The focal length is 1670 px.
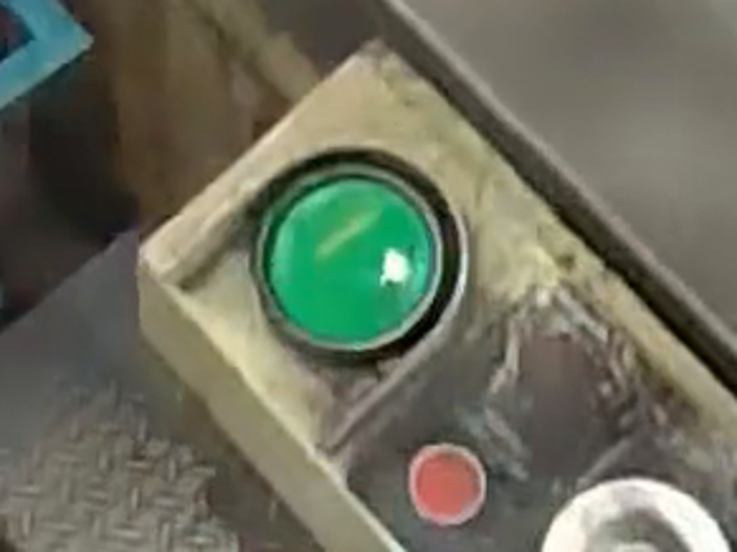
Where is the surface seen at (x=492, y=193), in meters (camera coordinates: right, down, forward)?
(0.049, -0.032, 0.664)

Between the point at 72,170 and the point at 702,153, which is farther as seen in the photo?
the point at 72,170

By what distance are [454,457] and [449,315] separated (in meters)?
0.057

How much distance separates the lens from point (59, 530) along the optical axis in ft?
4.286

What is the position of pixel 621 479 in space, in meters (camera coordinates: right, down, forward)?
(0.094, 0.076, 0.642)

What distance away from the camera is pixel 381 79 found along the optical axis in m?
0.676

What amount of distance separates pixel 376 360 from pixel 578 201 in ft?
0.331

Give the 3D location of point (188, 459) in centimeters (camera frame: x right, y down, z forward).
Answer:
(-14.3, 14.6, 133.3)

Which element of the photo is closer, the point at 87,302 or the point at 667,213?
the point at 667,213

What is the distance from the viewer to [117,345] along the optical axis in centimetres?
137.1

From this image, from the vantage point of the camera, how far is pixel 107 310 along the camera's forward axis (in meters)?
1.385

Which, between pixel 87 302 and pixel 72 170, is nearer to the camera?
pixel 87 302

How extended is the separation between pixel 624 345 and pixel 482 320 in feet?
0.178

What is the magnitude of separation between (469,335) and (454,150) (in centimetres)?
7.3

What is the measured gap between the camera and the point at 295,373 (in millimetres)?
659

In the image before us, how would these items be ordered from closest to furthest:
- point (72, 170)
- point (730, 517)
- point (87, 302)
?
point (730, 517), point (87, 302), point (72, 170)

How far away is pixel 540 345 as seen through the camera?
2.154 ft

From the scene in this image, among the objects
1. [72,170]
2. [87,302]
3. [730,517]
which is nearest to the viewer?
[730,517]

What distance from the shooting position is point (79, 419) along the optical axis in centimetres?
133.8

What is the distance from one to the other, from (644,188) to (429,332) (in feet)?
0.361

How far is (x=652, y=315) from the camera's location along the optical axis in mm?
652

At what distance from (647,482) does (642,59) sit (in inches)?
6.75

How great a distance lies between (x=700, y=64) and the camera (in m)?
0.681
